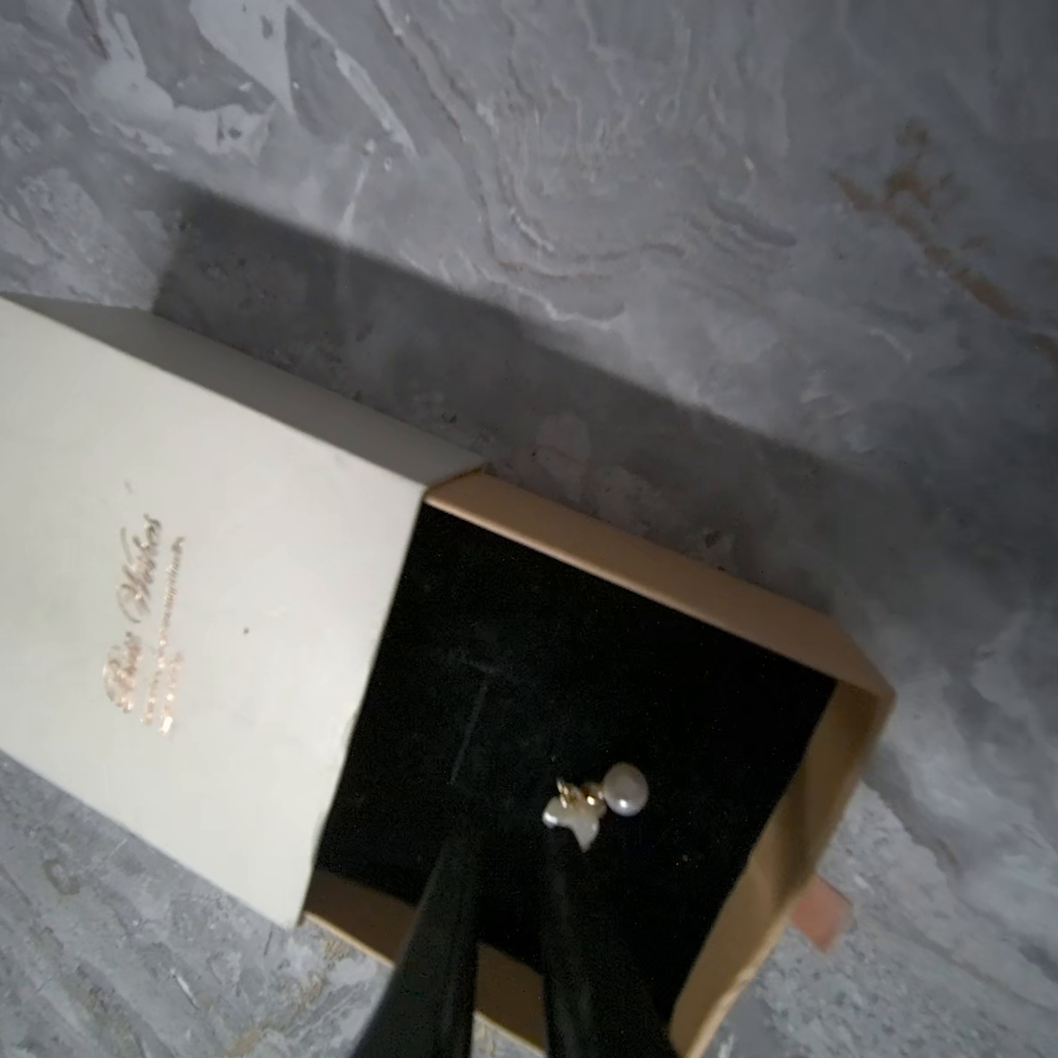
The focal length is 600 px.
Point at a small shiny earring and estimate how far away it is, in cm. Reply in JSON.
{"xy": [574, 812], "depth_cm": 11.5}
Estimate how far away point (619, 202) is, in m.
0.112
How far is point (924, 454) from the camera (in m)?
0.107
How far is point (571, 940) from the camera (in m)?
0.067
